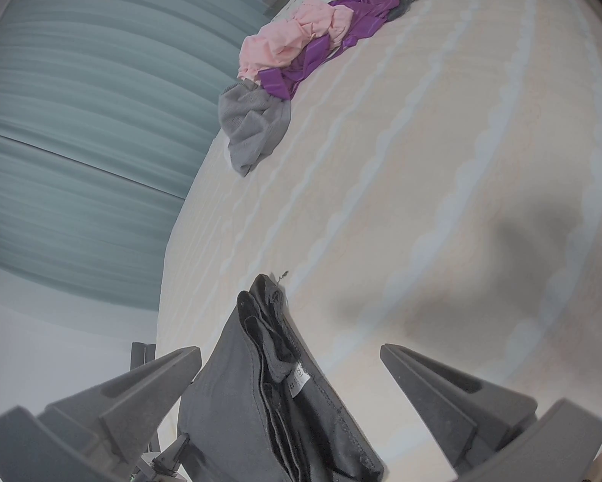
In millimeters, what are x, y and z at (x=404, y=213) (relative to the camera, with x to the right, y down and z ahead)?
(72, -20, 129)

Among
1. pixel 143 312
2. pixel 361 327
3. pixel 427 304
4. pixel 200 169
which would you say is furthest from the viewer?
pixel 143 312

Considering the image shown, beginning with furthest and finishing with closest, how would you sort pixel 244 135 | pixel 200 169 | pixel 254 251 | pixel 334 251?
pixel 200 169
pixel 244 135
pixel 254 251
pixel 334 251

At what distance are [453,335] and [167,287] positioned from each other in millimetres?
1014

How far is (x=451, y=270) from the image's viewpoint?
3.81 inches

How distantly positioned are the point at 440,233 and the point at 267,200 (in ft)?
0.72

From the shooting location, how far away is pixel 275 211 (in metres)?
0.25

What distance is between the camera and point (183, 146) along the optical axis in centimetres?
121.0

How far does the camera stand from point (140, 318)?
5.981 ft

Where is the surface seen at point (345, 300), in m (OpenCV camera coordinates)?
(0.033, 0.044, 0.143)

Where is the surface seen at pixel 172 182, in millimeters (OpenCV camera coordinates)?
(-995, -471, 1320)

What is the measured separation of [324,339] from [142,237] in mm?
1941

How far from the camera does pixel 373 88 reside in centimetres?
18.2

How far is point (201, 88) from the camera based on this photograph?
1.04 m

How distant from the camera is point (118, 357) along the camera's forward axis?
5.019 ft

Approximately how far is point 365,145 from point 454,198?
3.82 inches

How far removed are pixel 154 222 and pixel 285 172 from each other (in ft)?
5.56

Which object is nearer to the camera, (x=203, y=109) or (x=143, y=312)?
(x=203, y=109)

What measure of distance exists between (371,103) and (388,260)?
165mm

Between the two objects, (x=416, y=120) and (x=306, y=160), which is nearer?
(x=416, y=120)

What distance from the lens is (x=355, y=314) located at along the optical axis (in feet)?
0.43

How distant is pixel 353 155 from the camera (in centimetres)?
17.9

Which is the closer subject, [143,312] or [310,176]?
[310,176]
